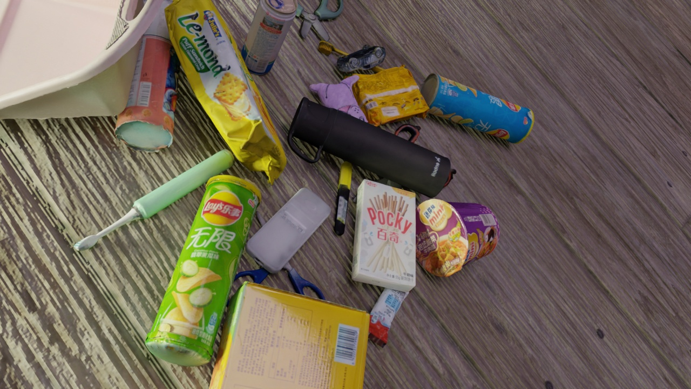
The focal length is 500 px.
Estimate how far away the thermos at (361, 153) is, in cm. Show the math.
Edges: (291, 123), (447, 185)
Physical span across the line of sight ≈ 25.2 cm
Span in the image = √((447 - 291)² + (185 - 123)²) = 168 px
Depth = focal length × physical span / span in the image = 500 × 25.2 / 168 = 75.0 cm
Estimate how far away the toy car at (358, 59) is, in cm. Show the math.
Edges: (338, 70), (385, 49)
Physical span across the line of sight ≈ 8.8 cm
Span in the image = √((385 - 338)² + (70 - 49)²) = 51 px
Depth = focal length × physical span / span in the image = 500 × 8.8 / 51 = 86.3 cm
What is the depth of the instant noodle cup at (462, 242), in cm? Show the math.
Edges: (415, 237), (499, 237)
Physical span across the line of sight ≈ 12.4 cm
Span in the image = 499 - 415 = 84 px
Depth = focal length × physical span / span in the image = 500 × 12.4 / 84 = 73.8 cm
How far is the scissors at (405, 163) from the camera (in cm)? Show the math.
Edges: (346, 123), (454, 174)
Physical span across the line of sight ≈ 19.5 cm
Span in the image = √((454 - 346)² + (174 - 123)²) = 119 px
Depth = focal length × physical span / span in the image = 500 × 19.5 / 119 = 81.9 cm
